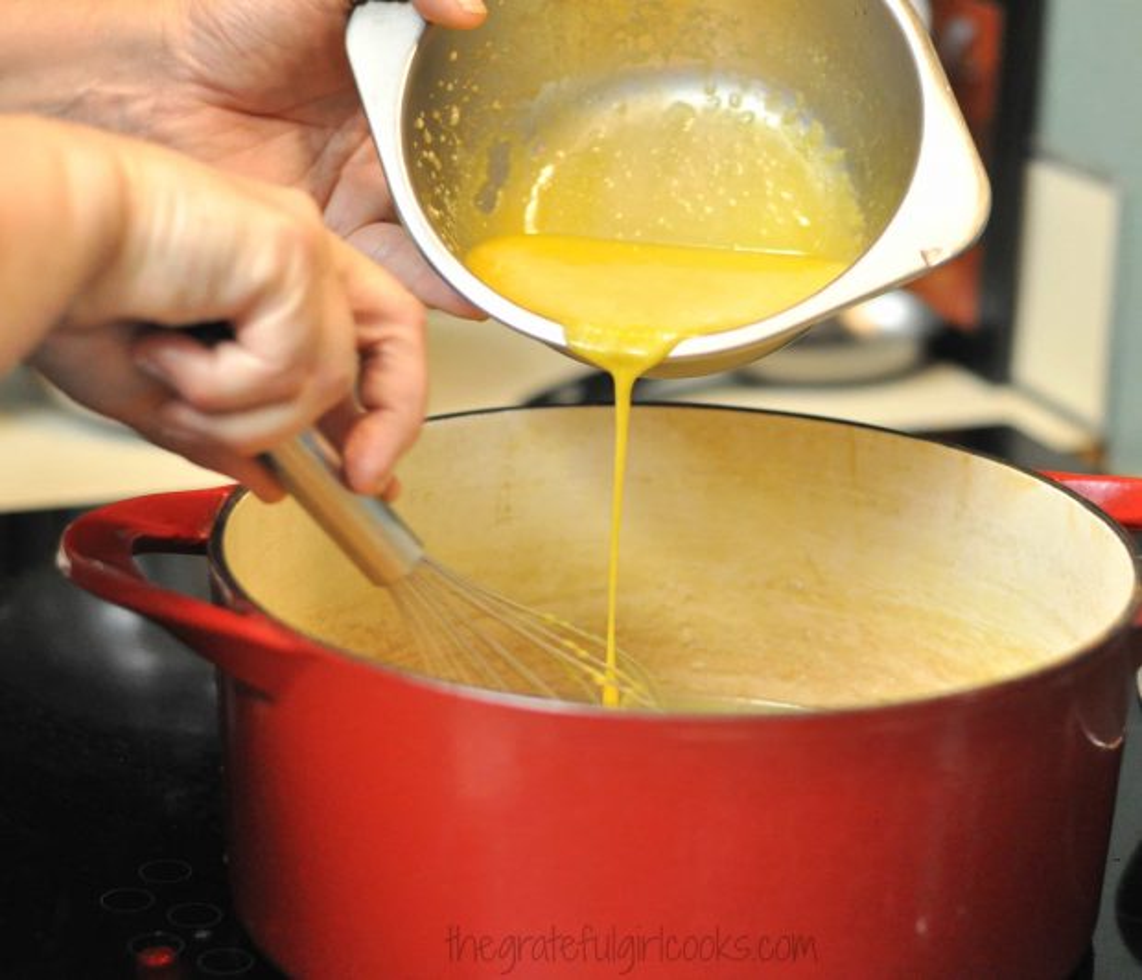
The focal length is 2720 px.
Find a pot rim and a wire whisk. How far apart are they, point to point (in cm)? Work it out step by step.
Pot rim: pixel (715, 719), depth: about 67.3 cm
Wire whisk: pixel (454, 601), depth: about 89.7 cm
Offset across the image: about 7.7 cm
Depth offset = 89.7 - 67.3 = 22.4 cm
Straight-line distance = sqrt(offset across the image^2 + depth offset^2) = sqrt(7.7^2 + 22.4^2) = 23.7 cm
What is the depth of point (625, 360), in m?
0.845
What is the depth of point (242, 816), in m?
0.765
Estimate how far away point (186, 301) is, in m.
0.690
